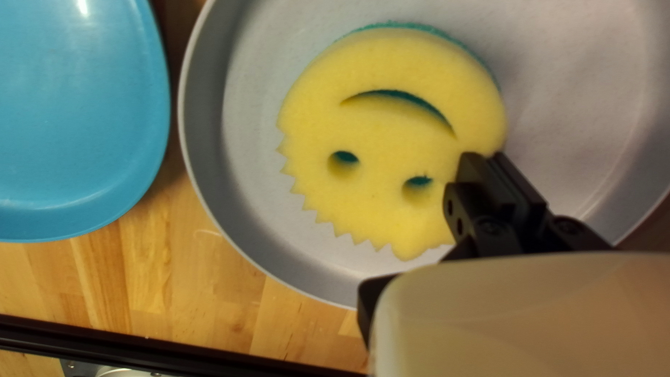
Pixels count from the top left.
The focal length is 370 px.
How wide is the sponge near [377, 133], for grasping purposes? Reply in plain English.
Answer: The sponge near [377, 133] is approximately 7.6 centimeters in width.
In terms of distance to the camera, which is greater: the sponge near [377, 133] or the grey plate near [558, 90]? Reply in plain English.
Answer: Of the sponge near [377, 133] and the grey plate near [558, 90], the camera is farther from the grey plate.
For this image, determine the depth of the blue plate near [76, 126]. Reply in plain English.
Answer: Relative to the camera, the blue plate near [76, 126] sits at a depth of 20.6 centimeters.
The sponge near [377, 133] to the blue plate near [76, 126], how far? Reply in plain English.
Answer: The estimated distance from the blue plate near [76, 126] to the sponge near [377, 133] is 16.9 centimeters.
